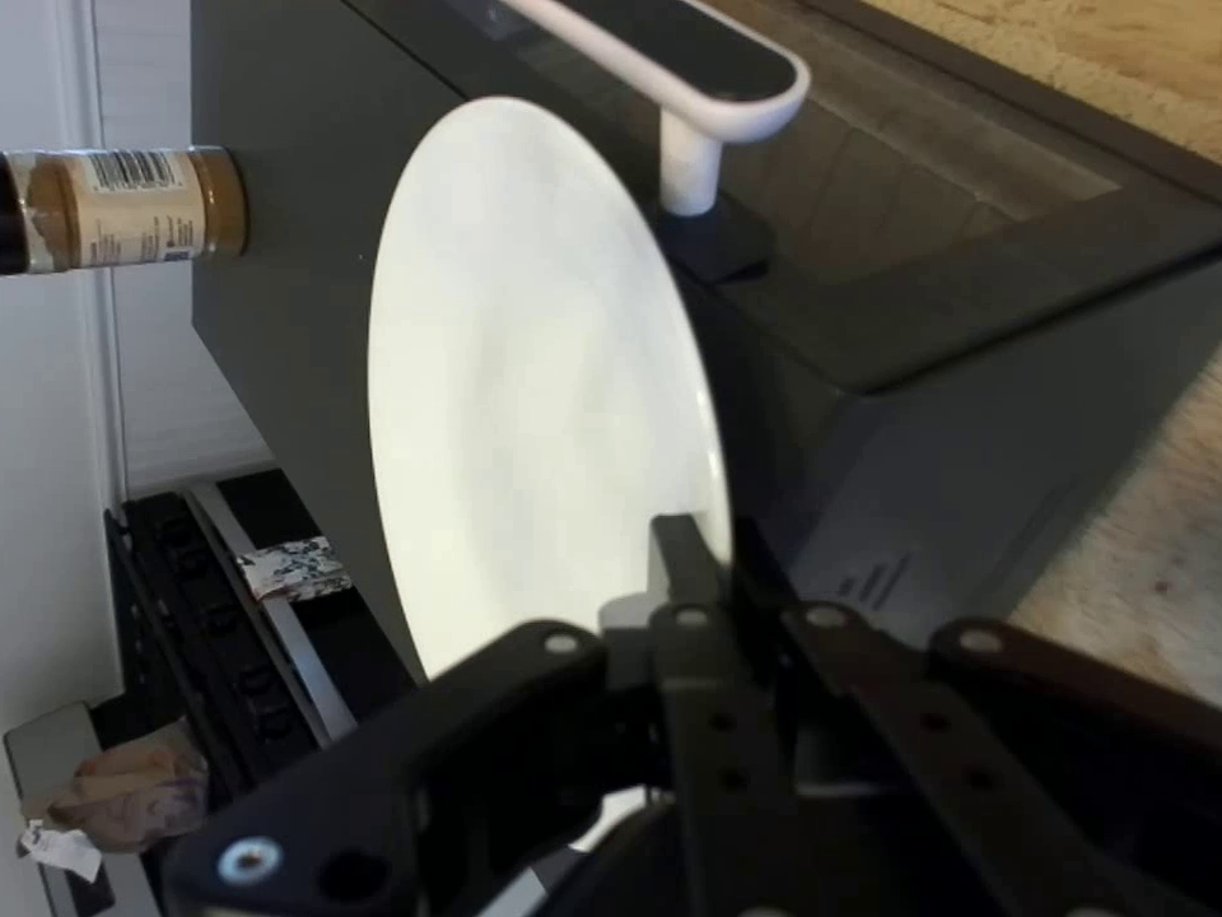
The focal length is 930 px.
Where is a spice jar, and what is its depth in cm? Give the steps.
Position in the image: (94, 210)
Endpoints: (92, 149), (94, 268)
Span in the image = sqrt((94 - 92)^2 + (268 - 149)^2) = 119 px
Real span: about 4.4 cm
Depth = focal length * real span / span in the image = 930 * 4.4 / 119 = 34.4 cm
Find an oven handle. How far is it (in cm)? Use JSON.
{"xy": [699, 77], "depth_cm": 16.5}
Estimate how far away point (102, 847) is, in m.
1.500
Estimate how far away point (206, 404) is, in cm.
179.8
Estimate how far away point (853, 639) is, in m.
0.123
